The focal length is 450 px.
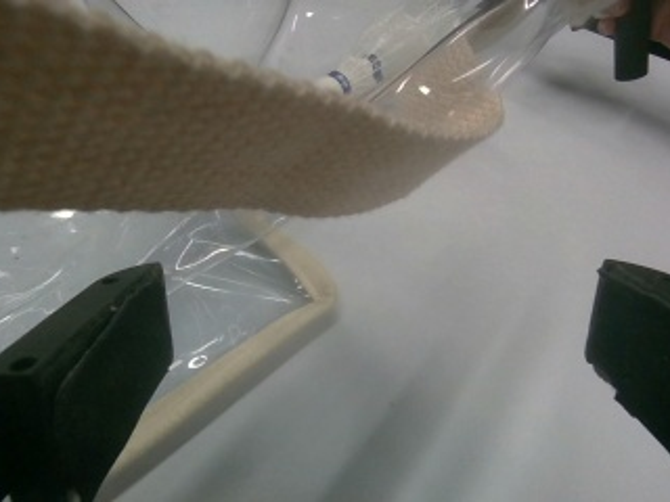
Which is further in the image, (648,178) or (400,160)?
(648,178)

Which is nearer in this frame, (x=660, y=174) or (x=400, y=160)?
(x=400, y=160)

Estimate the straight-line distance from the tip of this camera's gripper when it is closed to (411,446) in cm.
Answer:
6.9

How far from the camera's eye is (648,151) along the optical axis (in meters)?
0.33

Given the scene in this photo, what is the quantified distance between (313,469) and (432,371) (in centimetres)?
5.8

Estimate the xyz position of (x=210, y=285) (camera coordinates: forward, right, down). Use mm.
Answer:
(172, -47, 13)

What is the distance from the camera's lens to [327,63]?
33.3 centimetres

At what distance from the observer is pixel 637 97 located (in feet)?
1.33

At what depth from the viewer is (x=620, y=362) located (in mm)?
83

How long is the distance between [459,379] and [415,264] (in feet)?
0.19

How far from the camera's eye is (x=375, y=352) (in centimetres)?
16.9

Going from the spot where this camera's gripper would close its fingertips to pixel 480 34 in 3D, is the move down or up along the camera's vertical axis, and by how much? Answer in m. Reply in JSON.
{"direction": "up", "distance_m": 0.064}

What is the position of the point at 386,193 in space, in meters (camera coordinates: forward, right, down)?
(0.077, 0.009, -0.010)

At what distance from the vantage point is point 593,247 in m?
0.24

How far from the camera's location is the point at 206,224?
0.18 metres

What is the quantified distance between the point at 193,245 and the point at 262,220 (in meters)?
0.04

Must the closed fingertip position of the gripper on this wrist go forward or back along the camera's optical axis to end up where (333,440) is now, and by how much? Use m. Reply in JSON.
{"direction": "forward", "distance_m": 0.031}

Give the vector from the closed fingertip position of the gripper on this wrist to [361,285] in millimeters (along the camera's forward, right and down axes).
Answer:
(79, 1, 8)

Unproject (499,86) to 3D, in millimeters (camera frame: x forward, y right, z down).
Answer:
(357, 129, -129)

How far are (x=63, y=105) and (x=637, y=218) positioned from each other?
30.6cm

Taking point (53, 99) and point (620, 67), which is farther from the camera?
point (620, 67)

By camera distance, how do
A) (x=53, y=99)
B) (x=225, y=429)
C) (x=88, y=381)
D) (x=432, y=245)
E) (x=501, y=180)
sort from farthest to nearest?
1. (x=501, y=180)
2. (x=432, y=245)
3. (x=225, y=429)
4. (x=88, y=381)
5. (x=53, y=99)

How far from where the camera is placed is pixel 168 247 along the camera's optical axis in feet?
0.58

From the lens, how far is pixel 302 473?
0.444ft

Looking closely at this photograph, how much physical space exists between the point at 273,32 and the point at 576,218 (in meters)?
0.26

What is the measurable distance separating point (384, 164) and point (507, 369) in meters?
0.14

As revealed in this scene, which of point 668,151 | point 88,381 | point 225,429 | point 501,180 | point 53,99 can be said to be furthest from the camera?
point 668,151
